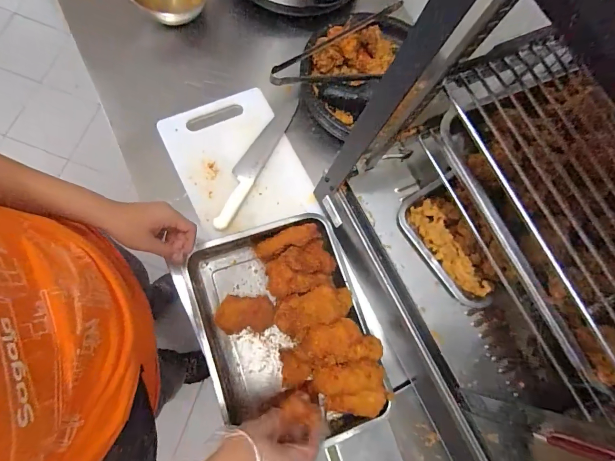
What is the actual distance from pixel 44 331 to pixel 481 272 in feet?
2.014

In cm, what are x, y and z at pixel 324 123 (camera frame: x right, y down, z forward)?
(3.4, -24.1, 79.2)

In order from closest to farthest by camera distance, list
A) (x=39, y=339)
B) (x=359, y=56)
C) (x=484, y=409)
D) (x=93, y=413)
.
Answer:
(x=39, y=339)
(x=93, y=413)
(x=484, y=409)
(x=359, y=56)

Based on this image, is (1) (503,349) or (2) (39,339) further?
(1) (503,349)

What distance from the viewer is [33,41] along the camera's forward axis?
151.1 cm

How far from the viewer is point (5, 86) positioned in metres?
1.449

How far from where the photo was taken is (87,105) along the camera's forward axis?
4.914ft

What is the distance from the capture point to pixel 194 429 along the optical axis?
46.67 inches

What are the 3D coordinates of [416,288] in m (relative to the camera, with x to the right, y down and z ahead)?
(0.181, 0.099, 0.621)

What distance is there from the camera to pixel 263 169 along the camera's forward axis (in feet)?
2.438

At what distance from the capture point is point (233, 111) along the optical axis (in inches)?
30.60

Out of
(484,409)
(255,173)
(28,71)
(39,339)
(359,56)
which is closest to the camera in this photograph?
(39,339)

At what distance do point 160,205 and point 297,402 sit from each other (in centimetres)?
37.3

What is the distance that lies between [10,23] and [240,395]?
6.776 ft

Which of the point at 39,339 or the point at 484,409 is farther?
the point at 484,409

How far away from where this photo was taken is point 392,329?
2.351 feet

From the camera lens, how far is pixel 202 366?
52.01 inches

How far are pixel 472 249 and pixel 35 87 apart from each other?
5.999 ft

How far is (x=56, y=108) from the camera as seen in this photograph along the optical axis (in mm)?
1485

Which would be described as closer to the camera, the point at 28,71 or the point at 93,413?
the point at 93,413

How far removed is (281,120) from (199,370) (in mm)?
1019

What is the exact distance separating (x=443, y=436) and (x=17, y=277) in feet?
2.385

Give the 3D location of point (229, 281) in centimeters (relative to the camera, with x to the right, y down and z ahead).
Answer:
(-15.0, 9.7, 65.5)
